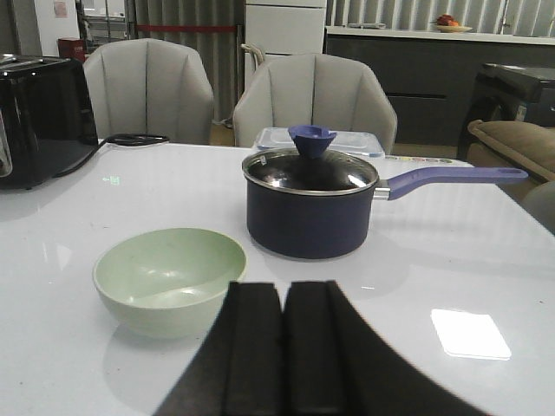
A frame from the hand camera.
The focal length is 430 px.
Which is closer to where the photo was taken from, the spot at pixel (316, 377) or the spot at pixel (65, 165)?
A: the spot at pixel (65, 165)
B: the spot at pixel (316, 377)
B
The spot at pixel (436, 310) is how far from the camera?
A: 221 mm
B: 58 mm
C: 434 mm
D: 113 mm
C
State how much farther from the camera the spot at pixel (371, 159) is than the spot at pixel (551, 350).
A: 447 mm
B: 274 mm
B
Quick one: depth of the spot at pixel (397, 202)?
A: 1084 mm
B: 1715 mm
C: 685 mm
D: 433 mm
C
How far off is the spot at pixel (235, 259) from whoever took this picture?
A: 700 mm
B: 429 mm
B
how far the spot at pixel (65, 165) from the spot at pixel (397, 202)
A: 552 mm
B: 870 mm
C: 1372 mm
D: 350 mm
A
